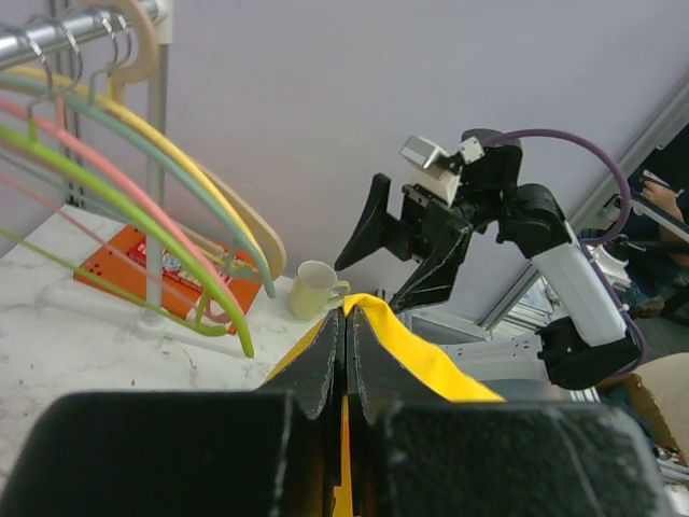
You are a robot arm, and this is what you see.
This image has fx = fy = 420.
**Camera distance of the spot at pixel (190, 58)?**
About 742mm

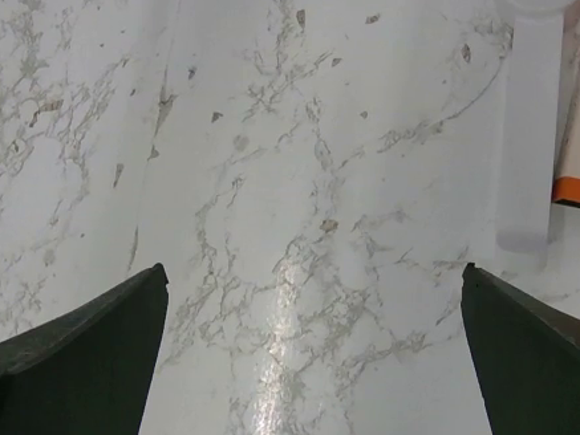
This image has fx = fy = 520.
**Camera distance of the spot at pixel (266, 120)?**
About 393mm

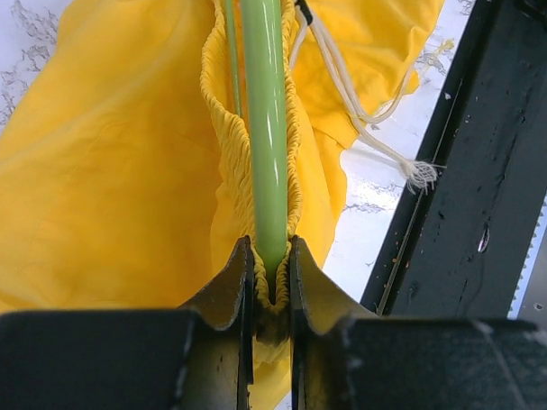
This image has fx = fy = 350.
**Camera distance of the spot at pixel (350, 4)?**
About 263mm

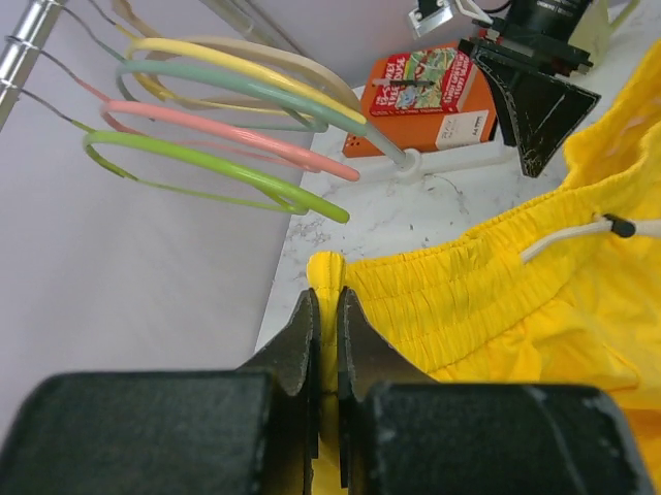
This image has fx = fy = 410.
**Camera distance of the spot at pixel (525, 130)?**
About 330mm

